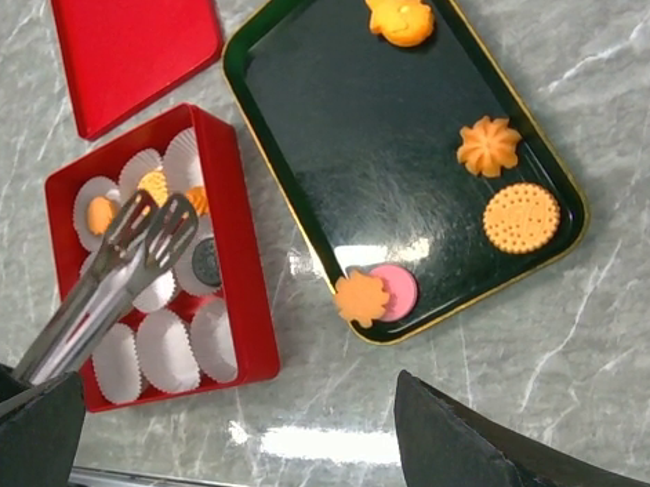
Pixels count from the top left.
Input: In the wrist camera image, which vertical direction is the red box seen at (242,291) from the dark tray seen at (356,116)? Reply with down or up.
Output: down
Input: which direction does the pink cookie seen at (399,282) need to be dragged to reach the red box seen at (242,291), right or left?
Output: left
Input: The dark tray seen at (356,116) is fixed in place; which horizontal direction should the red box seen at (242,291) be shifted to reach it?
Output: right
